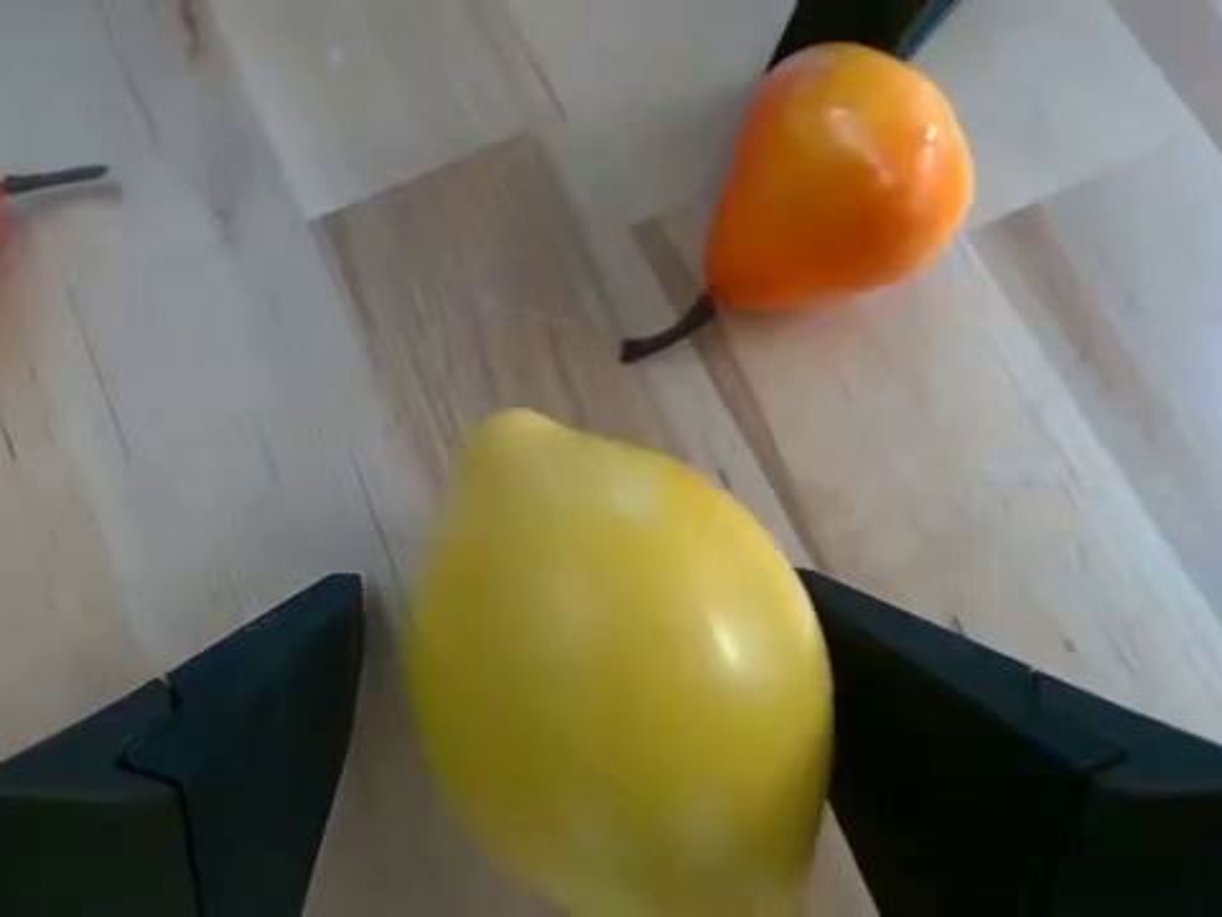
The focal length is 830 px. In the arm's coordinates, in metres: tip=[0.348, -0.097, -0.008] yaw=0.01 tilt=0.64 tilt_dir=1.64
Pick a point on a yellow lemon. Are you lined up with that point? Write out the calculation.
Yellow lemon: pixel (617, 648)
Where the gripper would land, going straight down: (586, 601)
Gap right in the picture ≈ 0.002 m
Gap up in the picture ≈ -0.008 m
Picture right, in the arm's axes = (cos(yaw), sin(yaw)) = (cos(0.01), sin(0.01)) = (1.000, 0.010)
Picture up, in the arm's axes = (-sin(yaw), cos(yaw)) = (-0.010, 1.000)
Move = gap right * picture right + gap up * picture up = 0.002 * (1.000, 0.010) + (-0.008) * (-0.010, 1.000) = (0.002, -0.008) m
Goal = tip + move = (0.348, -0.097) + (0.002, -0.008) = (0.350, -0.105) m
Length of the move = sqrt(0.002^2 + (-0.008)^2) = 0.008 m
Lined up (within 0.02 m)? 0.008 < 0.02, so yes
